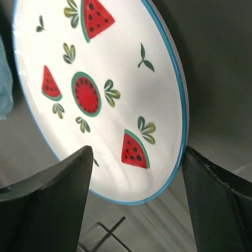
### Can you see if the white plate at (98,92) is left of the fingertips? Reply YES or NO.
YES

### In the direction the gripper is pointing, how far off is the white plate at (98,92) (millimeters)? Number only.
60

